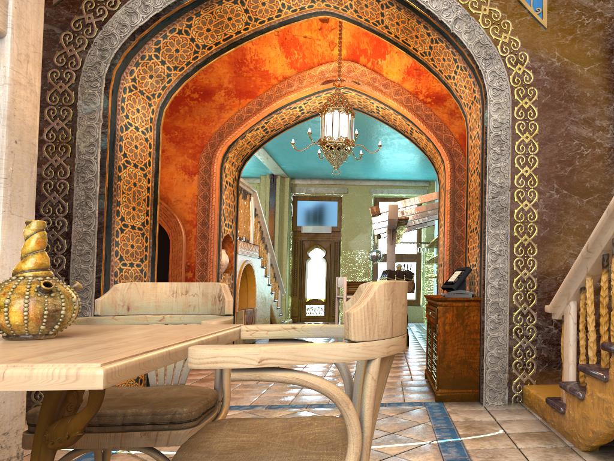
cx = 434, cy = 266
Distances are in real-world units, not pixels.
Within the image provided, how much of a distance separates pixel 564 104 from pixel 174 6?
3.93 metres

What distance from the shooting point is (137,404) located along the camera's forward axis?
211 centimetres

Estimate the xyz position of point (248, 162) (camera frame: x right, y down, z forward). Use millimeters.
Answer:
(-4932, -2798, 13734)

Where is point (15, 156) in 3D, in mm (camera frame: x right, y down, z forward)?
(-2261, -601, 2774)

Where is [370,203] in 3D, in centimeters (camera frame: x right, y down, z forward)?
(-189, -200, 1595)

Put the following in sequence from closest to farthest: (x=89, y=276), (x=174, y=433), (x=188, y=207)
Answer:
(x=174, y=433) < (x=89, y=276) < (x=188, y=207)

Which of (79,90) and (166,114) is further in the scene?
(166,114)

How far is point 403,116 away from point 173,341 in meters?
7.49

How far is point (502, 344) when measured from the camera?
4.95m

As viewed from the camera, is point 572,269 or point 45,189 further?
point 45,189

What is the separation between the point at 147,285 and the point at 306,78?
20.6ft

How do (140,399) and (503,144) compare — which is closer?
(140,399)

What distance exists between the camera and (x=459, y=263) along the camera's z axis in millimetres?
8252

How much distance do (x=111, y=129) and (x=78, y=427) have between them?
4.46 m

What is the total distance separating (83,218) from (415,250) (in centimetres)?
1009

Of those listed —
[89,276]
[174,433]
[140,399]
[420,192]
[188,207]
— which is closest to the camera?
[174,433]

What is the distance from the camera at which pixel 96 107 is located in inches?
184

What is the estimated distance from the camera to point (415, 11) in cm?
517

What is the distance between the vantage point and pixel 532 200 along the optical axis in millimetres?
5130

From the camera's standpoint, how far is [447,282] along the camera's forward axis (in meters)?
5.79

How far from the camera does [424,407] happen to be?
4.83 m

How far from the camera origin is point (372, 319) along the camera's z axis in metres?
1.38

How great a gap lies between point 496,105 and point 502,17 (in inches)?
37.9
